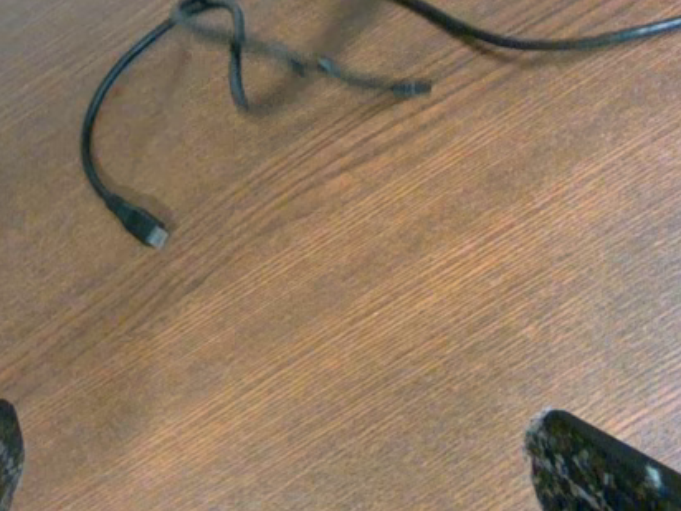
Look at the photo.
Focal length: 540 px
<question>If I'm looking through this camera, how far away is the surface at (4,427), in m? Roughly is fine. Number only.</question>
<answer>0.08</answer>
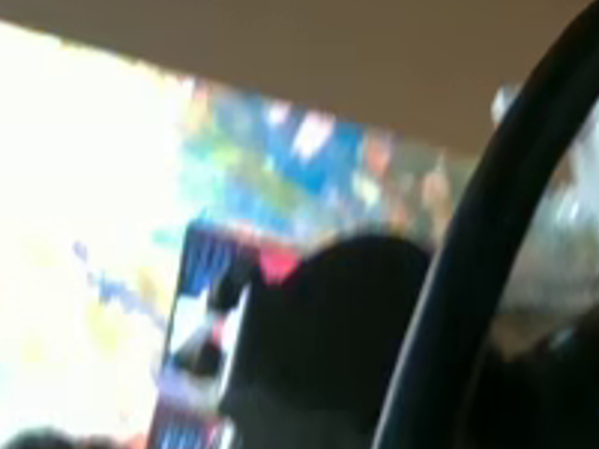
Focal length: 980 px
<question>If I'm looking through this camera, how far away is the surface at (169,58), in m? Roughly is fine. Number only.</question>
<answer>0.87</answer>
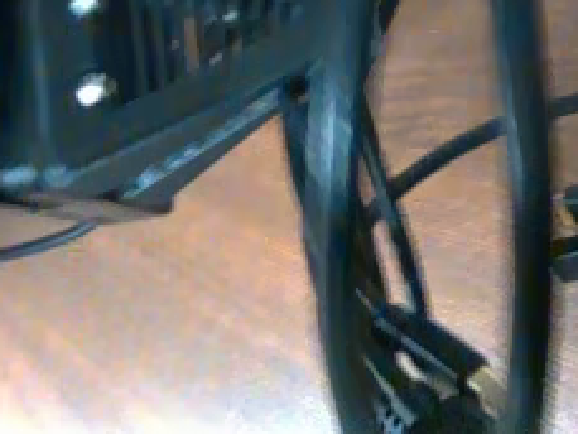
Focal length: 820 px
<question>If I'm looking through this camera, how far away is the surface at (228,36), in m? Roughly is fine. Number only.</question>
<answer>0.20</answer>
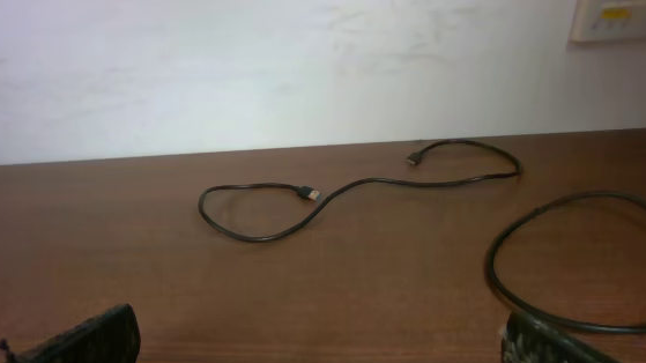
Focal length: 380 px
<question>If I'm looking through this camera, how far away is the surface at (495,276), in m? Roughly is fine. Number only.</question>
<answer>0.33</answer>
